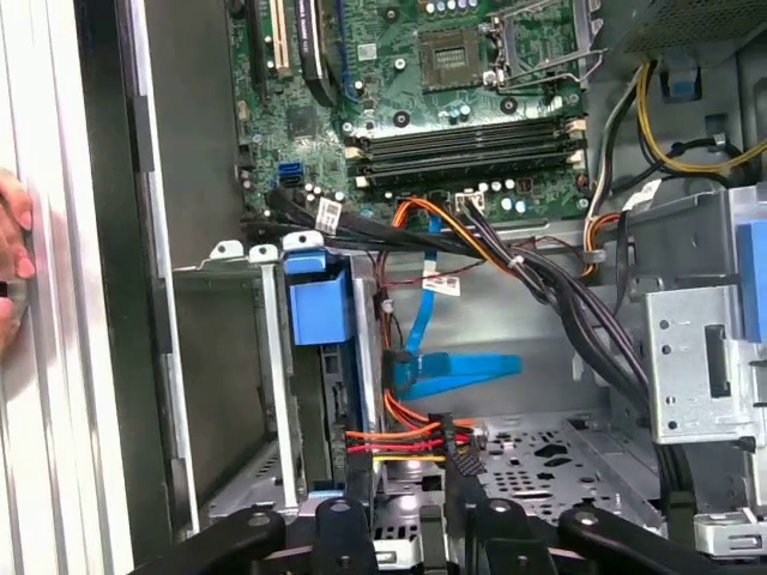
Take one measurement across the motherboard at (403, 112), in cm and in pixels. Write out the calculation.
True size: about 24.4 cm
Edge pixels: (235, 112), (583, 112)
Size in pixels = 583 - 235 = 348 px
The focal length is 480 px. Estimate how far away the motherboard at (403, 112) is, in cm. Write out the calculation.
Depth = focal length * true size / size in pixels = 480 * 24.4 / 348 = 33.7 cm
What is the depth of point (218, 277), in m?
0.269
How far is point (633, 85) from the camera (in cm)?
31.0
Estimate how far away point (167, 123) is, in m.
0.236
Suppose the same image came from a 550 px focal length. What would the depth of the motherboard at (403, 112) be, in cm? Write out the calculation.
Depth = focal length * true size / size in pixels = 550 * 24.4 / 348 = 38.6 cm
